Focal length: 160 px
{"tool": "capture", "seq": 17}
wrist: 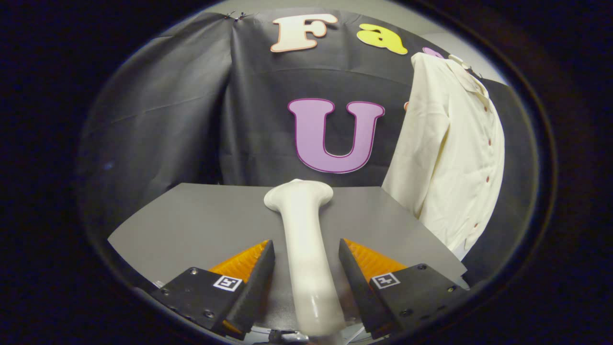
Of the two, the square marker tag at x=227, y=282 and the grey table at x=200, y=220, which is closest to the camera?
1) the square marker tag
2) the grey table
1
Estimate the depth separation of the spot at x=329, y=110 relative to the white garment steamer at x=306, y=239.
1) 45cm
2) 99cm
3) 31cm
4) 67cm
3
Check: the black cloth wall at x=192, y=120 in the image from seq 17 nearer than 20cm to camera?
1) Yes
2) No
2
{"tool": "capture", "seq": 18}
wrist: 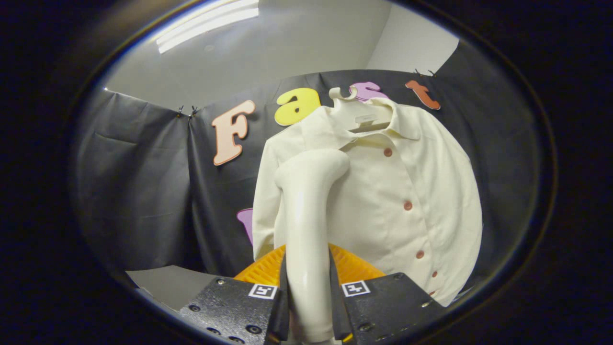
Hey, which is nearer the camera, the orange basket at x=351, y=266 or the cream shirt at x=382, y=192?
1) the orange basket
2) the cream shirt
1
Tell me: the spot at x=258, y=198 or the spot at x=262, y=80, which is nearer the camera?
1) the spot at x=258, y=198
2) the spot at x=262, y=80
1
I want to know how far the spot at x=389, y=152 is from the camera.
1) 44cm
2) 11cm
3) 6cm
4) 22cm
4
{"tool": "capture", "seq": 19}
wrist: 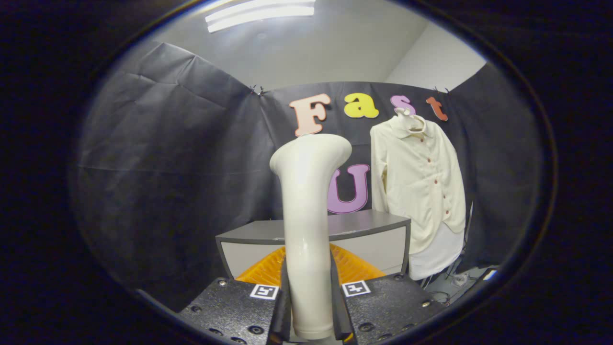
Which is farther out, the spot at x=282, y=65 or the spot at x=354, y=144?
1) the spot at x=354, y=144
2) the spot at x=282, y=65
2
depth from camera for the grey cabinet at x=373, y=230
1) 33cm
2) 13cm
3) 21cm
1
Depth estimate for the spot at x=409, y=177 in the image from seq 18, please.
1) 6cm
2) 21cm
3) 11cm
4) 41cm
2
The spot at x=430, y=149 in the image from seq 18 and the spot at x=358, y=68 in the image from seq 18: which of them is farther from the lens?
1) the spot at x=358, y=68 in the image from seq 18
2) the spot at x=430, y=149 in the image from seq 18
1
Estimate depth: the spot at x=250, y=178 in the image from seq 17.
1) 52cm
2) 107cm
1
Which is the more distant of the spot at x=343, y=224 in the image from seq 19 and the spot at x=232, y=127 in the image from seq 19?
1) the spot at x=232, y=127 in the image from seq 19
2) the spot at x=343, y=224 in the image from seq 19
1
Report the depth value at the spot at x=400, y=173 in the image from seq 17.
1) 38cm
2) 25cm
2
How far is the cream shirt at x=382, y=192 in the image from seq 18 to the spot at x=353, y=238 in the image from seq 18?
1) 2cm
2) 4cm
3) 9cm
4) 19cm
3
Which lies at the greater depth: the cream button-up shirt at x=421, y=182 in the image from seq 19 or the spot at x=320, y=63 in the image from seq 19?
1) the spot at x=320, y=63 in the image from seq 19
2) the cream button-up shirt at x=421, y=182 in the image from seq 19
1
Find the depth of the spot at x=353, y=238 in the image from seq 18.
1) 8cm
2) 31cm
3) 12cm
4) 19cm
4
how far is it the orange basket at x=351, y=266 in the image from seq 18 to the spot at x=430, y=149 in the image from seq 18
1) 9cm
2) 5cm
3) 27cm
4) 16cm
3
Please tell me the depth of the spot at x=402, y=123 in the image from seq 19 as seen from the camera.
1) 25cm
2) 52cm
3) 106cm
2
